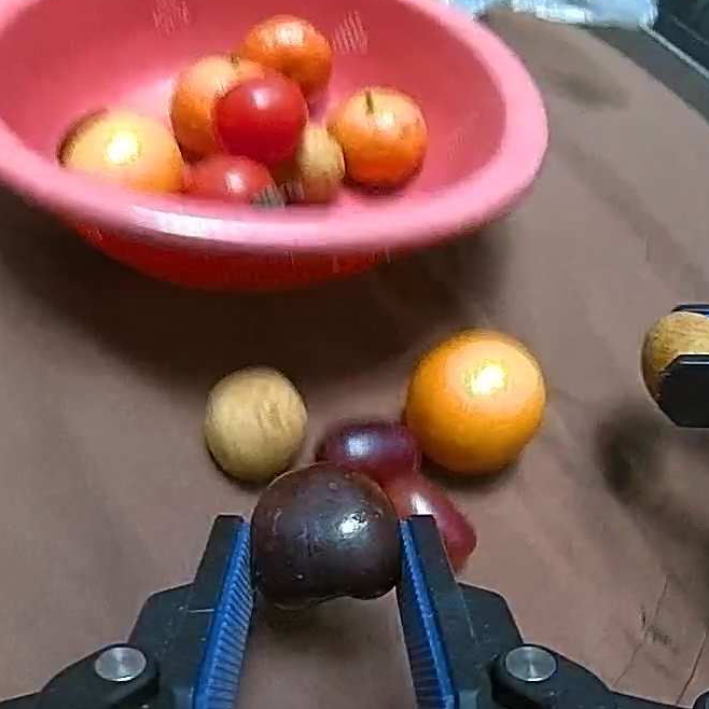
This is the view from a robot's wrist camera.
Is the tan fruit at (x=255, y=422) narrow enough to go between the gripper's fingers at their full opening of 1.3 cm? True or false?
False.
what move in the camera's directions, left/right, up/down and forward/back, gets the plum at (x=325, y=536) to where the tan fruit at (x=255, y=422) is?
1.6 cm to the left, 1.6 cm up and 4.3 cm forward.
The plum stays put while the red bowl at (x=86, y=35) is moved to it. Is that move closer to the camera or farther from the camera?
Closer.
